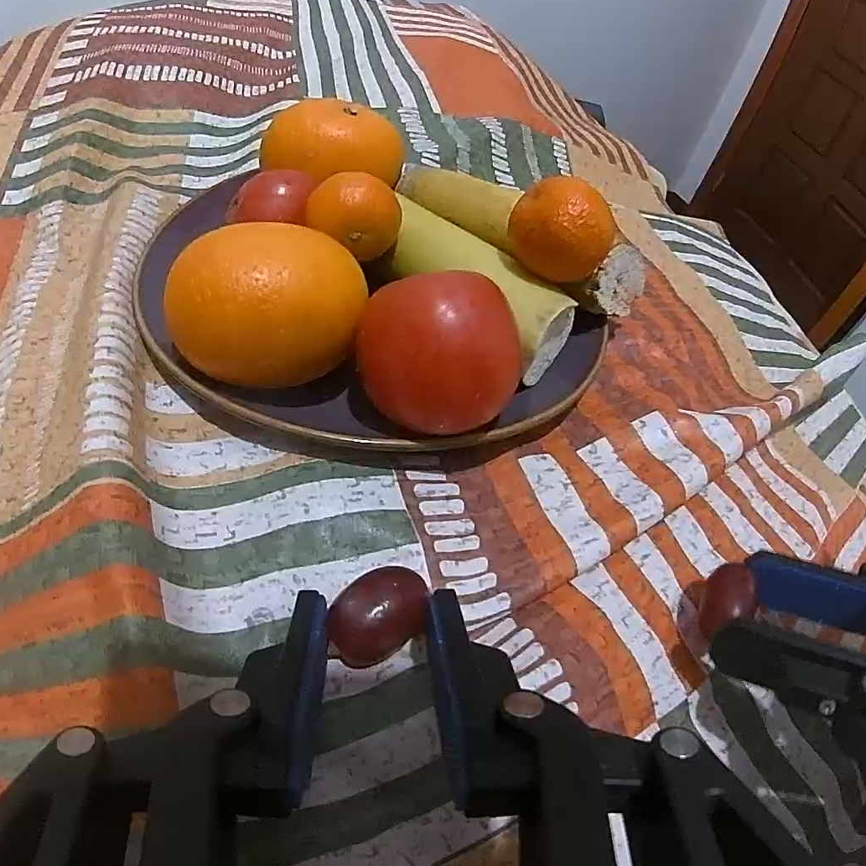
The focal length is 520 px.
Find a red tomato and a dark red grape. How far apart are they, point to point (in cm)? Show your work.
Red tomato: at (435, 350), depth ≈ 12.6 cm
Dark red grape: at (376, 616), depth ≈ 11.3 cm
Difference in the image plane ≈ 6.4 cm
Depth difference = 12.6 − 11.3 = 1.3 cm
Distance = √(difference in the image plane² + depth difference²) = √(6.4² + 1.3²) = 6.5 cm
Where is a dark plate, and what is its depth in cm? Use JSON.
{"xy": [580, 371], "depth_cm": 17.4}
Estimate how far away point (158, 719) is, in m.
0.095
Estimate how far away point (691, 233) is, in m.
0.295
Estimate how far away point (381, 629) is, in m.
0.113
